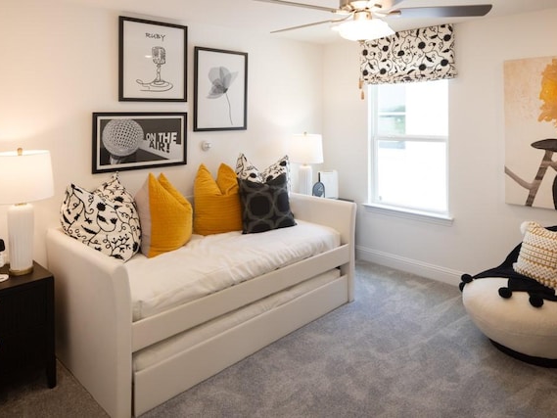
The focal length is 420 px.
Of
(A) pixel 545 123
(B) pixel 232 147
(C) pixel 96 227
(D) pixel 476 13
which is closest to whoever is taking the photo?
(D) pixel 476 13

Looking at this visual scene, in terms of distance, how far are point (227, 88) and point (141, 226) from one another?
60.5 inches

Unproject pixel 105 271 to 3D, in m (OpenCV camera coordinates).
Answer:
(-0.83, 0.30, 2.00)

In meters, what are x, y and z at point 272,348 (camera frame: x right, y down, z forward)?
(-0.04, 0.92, 2.78)

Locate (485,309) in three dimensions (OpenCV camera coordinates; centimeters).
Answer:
(129, 63, 267)

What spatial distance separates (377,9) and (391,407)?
6.66 ft

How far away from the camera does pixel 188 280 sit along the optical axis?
238 cm

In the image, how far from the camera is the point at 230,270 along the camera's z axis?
8.49 ft

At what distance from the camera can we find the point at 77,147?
2.85m

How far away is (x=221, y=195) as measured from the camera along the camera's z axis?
3.42 meters

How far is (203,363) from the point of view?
239 centimetres

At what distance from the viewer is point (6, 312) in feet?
7.07

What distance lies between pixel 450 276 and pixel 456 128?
1.34 meters

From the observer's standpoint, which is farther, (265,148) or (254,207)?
(265,148)

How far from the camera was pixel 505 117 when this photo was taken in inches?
134

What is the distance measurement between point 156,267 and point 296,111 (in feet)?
8.29

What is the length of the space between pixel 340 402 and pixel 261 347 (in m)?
0.68

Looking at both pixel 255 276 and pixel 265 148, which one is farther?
pixel 265 148

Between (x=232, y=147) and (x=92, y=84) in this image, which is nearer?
(x=92, y=84)

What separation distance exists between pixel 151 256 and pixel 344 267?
1.57 m

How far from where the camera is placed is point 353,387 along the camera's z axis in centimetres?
238

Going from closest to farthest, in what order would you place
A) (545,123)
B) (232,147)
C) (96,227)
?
(96,227)
(545,123)
(232,147)

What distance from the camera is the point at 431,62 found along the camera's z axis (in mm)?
3727
